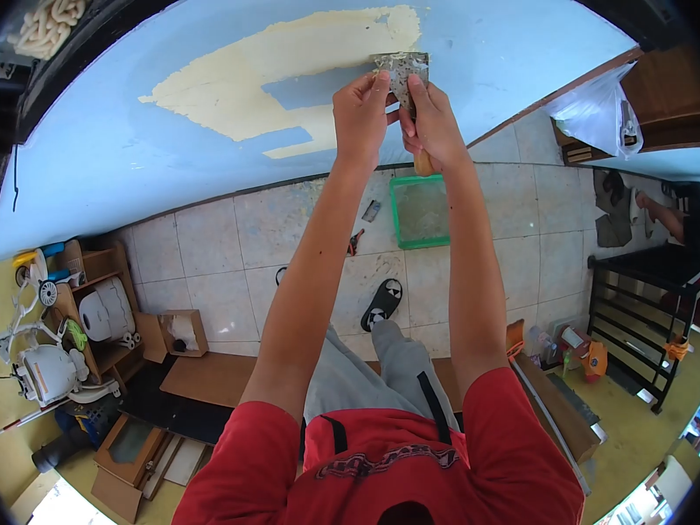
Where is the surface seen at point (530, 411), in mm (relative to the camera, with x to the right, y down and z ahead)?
(192, 156, 204)

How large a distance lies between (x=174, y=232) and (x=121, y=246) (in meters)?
0.513

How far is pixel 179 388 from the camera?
110.9 centimetres

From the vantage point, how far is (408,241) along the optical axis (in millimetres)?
1194

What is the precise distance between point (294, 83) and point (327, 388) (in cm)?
62.4

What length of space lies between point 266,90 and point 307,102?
0.090 m

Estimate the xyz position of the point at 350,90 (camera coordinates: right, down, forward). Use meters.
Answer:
(0.002, -0.202, 0.270)

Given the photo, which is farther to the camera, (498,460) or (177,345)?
(177,345)

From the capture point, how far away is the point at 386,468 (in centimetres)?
24.3

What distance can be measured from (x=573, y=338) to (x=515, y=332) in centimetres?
40.6

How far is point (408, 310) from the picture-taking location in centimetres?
134.6

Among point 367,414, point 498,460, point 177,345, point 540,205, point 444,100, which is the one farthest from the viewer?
point 177,345

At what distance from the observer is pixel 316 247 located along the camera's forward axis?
289 millimetres

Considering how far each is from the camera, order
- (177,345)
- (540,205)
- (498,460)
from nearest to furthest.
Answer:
(498,460), (540,205), (177,345)

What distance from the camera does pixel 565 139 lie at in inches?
42.23

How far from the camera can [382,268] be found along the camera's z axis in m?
1.306

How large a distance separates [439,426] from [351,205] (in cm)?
44.5

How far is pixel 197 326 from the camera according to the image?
1.346m

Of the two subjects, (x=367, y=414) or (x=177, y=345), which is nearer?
(x=367, y=414)

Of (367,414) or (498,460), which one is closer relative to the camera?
(498,460)

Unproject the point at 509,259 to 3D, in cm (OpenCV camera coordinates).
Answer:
(86.2, -1.7, 127.2)

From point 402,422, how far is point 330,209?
426 millimetres

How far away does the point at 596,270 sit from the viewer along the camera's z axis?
4.150ft
